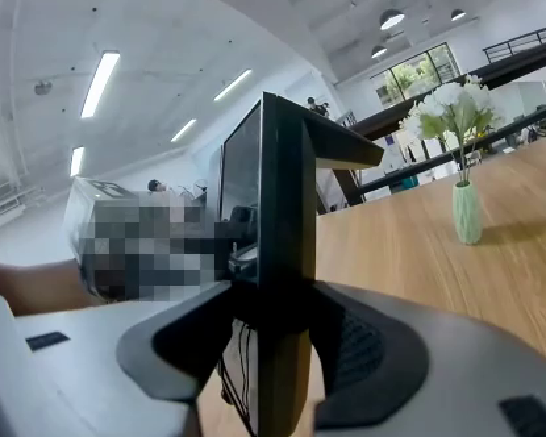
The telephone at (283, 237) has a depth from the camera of 0.10 m.
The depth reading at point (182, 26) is 2.09 m.
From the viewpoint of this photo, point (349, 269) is 0.46 m away.
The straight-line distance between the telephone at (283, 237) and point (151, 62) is 4.26 m.
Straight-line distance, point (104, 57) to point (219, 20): 2.21 m.
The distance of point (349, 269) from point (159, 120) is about 5.85 m.
